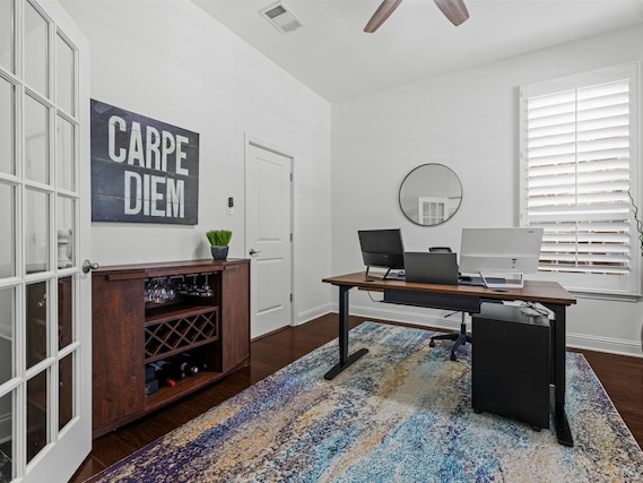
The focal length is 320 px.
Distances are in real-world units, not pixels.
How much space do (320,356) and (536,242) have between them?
195 centimetres

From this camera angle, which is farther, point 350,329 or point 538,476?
point 350,329

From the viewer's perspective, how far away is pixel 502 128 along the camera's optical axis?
11.4ft

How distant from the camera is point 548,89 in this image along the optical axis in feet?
10.5

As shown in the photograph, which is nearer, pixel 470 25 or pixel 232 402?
pixel 232 402

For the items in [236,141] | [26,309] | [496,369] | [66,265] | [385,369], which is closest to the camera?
[26,309]

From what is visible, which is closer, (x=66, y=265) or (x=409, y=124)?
(x=66, y=265)

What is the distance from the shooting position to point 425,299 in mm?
2208

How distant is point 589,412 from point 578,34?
131 inches

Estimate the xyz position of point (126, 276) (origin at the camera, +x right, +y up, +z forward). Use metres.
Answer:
(-1.11, -0.20, 1.89)

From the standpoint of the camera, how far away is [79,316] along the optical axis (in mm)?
1630

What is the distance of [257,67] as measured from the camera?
11.3 ft

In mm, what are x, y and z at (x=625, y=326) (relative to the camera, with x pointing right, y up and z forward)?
(2858, -796, 2917)

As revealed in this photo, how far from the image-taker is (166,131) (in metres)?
2.59

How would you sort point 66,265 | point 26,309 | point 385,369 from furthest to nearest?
point 385,369 > point 66,265 > point 26,309

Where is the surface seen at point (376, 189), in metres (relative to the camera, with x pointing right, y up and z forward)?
(0.75, 0.69, 4.29)

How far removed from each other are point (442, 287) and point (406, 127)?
2.60 m

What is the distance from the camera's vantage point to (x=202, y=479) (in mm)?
1482

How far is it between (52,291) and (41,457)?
658 mm

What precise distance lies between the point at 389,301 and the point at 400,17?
248 cm

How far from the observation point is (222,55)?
3.05 metres

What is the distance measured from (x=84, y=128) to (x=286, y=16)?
2.03 metres

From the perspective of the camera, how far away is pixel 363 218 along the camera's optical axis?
4.42 m
